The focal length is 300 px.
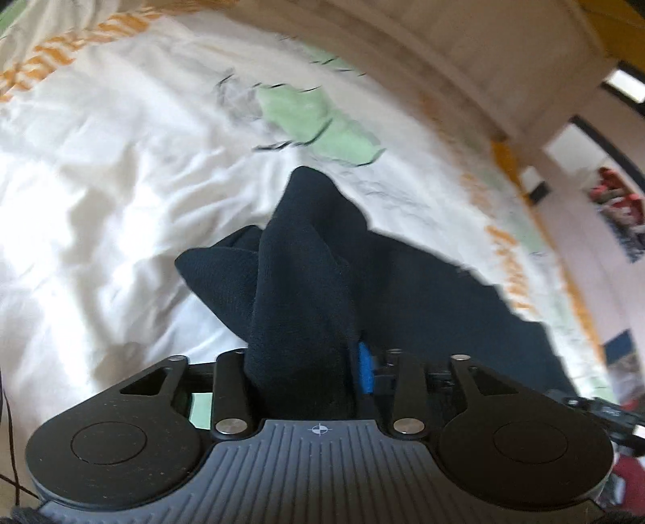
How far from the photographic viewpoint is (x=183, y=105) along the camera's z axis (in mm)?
235

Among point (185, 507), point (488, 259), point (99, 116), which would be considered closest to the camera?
point (185, 507)

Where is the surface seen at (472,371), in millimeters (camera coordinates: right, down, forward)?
(49, 33, 84)

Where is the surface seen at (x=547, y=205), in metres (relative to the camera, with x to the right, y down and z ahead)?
(0.936, -0.264, 0.946)

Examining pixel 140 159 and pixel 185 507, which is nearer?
pixel 185 507

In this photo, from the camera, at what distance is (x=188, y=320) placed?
141mm

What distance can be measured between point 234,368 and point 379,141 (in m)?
0.476

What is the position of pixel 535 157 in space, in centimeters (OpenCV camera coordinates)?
(98.8, -51.3, 103.3)

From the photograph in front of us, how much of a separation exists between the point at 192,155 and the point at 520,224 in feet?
2.659

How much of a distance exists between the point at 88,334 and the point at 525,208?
3.543 ft

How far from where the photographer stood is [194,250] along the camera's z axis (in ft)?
0.490

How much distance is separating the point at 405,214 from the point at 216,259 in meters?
0.271

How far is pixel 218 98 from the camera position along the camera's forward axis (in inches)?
11.02

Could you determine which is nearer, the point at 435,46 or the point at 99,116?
the point at 99,116

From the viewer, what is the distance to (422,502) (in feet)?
0.125

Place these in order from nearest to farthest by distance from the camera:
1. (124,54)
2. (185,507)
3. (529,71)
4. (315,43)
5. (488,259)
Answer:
(185,507) → (124,54) → (488,259) → (315,43) → (529,71)

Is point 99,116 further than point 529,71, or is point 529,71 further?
point 529,71

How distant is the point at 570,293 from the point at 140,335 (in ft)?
3.067

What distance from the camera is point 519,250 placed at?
52.7 centimetres

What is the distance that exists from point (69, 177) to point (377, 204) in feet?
1.004

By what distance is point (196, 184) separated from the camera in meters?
0.202

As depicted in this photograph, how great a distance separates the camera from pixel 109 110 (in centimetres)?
19.6

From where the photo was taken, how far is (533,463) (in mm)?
40
